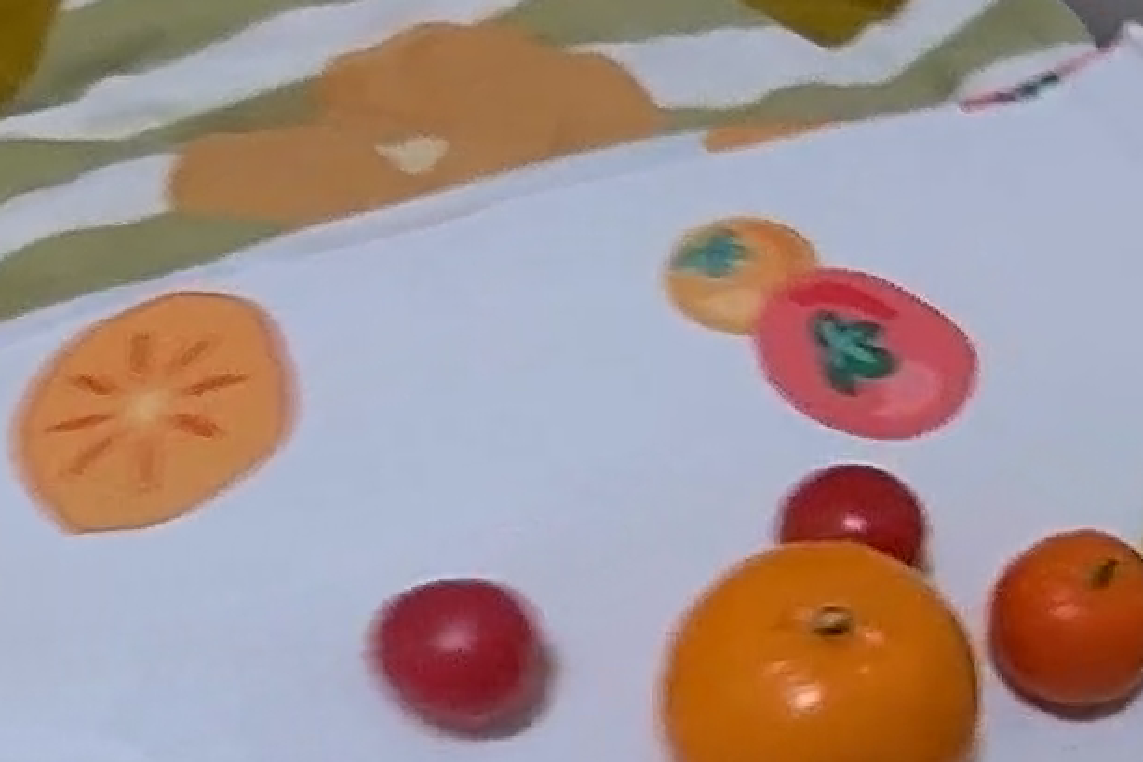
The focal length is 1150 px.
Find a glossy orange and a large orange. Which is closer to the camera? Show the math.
Glossy orange: at (1078, 615), depth ~ 22.6 cm
Large orange: at (820, 690), depth ~ 19.5 cm
Comparison: 19.5 < 22.6
Answer: large orange
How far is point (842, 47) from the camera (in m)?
0.700
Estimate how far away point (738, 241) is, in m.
0.334
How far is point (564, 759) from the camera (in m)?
0.236
